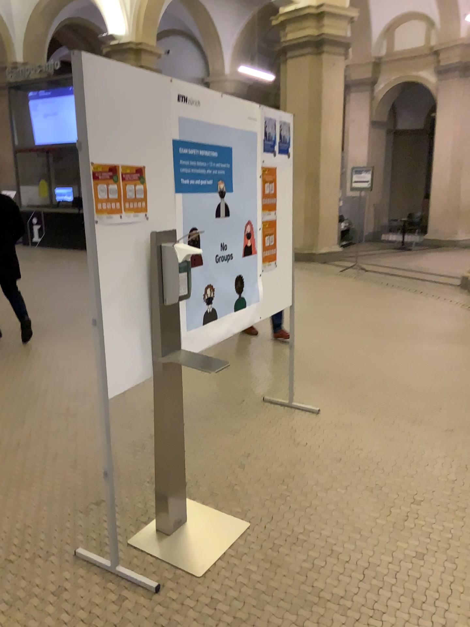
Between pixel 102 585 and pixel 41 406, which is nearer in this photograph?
pixel 102 585

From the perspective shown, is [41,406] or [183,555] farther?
[41,406]

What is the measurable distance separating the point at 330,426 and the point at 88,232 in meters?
2.16

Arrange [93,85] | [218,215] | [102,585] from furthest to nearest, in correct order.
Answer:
[218,215] → [102,585] → [93,85]

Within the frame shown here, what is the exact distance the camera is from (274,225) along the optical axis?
3145 mm

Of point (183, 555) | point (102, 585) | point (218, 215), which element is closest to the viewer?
point (102, 585)

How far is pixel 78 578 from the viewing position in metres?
2.05

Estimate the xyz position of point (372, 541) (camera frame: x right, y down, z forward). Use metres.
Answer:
(0.60, 1.01, 2.25)

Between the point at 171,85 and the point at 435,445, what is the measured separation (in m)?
2.42

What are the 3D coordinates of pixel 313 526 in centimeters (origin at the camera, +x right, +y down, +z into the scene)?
(36, 99, 235)

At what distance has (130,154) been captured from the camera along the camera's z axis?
1.93m

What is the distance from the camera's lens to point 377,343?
4.98 meters

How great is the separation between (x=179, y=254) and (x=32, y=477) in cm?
158

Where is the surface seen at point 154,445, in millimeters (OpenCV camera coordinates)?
(-349, 608, 2273)

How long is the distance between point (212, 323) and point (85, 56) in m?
1.33

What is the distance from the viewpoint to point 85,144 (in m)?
1.74

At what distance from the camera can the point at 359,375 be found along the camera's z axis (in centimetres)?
422

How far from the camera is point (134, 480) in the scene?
8.92 feet

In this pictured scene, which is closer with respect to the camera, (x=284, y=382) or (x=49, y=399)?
(x=49, y=399)

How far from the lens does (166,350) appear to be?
214 cm

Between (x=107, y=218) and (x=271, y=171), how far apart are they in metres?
1.43

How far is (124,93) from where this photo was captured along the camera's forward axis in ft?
6.15

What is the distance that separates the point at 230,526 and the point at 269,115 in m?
2.17
